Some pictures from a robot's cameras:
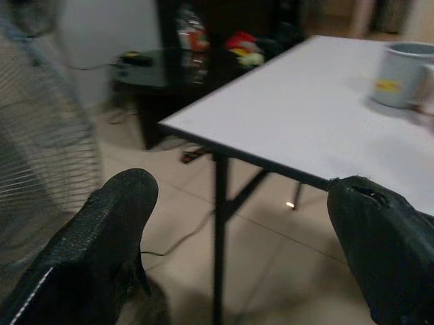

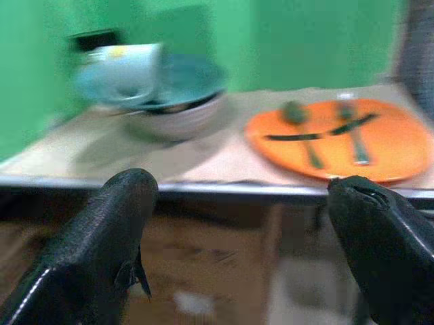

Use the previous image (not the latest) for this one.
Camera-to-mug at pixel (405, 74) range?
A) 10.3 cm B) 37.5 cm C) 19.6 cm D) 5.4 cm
B
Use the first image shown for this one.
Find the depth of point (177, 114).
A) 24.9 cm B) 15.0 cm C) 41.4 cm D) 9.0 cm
C
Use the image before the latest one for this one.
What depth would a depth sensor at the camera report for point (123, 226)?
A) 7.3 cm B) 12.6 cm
A
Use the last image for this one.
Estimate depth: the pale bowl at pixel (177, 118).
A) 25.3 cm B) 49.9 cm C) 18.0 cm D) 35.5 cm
D
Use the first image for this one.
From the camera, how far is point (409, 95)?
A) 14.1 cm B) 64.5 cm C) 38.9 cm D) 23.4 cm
C
